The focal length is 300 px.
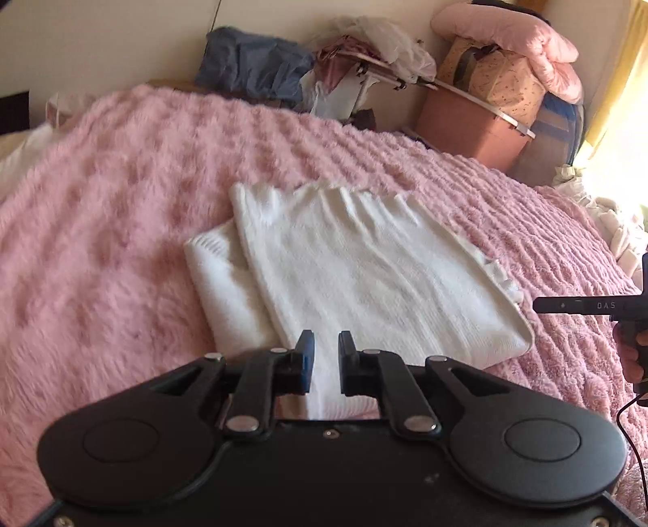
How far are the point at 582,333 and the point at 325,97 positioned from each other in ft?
4.994

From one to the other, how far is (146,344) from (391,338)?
0.196m

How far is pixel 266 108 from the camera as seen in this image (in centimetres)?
69.9

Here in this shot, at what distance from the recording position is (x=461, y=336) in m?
0.263

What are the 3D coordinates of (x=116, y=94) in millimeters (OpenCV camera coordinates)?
(-509, -394, 487)

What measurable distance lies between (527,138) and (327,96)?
1.132 m

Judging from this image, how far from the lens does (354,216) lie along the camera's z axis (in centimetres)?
40.1

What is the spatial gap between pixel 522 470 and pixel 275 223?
33.7 centimetres

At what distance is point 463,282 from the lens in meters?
0.348

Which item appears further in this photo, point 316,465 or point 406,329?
point 406,329

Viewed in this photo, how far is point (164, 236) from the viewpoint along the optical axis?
267mm

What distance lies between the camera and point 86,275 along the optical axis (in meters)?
0.196

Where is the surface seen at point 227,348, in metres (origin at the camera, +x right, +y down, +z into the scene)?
(-0.078, 0.063, 0.207)

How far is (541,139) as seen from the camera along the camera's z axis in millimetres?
1301

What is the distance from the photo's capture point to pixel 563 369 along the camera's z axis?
320 millimetres

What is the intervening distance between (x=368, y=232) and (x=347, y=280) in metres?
0.116

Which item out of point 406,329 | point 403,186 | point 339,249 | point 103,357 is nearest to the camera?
point 103,357

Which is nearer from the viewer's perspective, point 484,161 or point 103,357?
point 103,357

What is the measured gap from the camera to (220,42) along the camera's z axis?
3.208 feet

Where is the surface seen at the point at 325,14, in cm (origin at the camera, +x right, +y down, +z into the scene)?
(-4.0, -128.1, 117.1)

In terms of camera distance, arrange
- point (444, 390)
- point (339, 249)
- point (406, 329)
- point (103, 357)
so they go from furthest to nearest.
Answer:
1. point (339, 249)
2. point (406, 329)
3. point (103, 357)
4. point (444, 390)

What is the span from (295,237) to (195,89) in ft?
3.978
